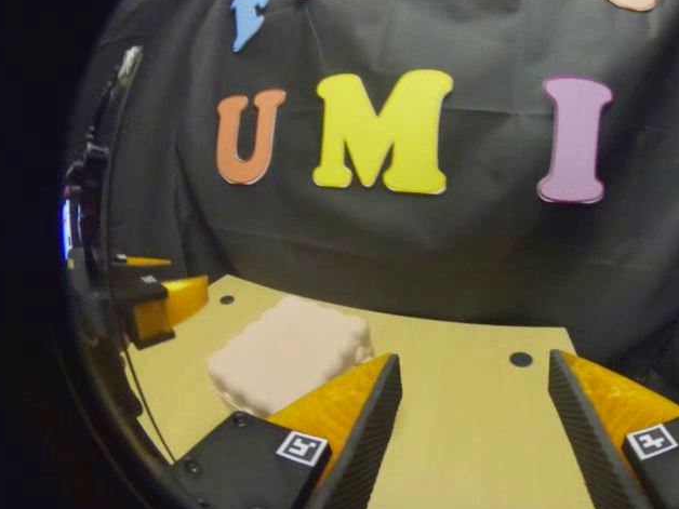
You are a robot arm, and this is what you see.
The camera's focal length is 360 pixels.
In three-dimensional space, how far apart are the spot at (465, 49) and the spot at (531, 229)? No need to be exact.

0.51 m

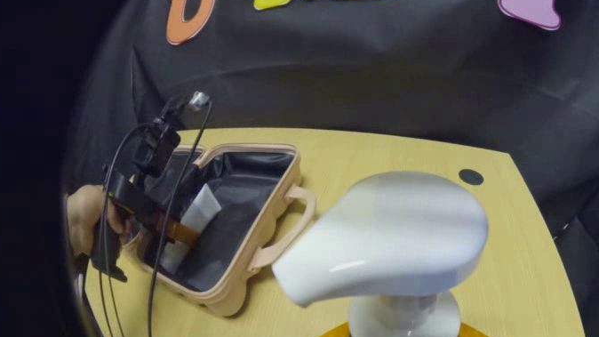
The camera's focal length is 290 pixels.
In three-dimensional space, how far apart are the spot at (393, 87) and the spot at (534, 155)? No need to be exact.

0.42 m

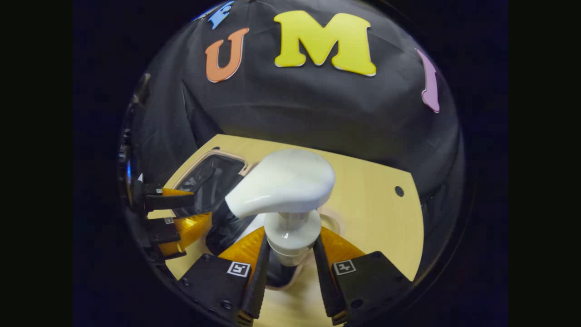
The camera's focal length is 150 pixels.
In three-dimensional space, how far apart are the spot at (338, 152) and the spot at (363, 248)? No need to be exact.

0.43 m

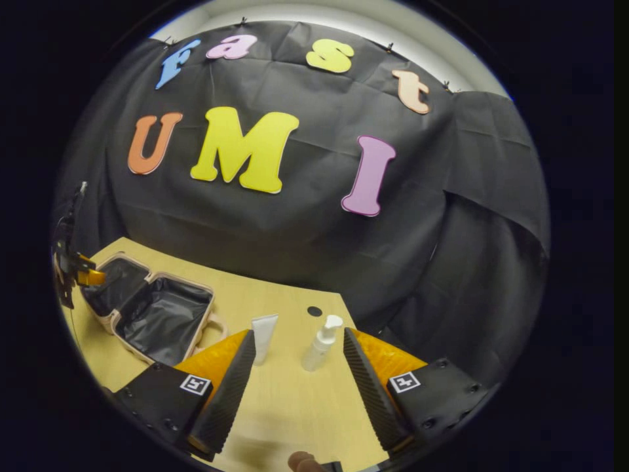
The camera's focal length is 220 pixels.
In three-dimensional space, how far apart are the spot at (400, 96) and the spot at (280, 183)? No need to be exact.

0.67 m

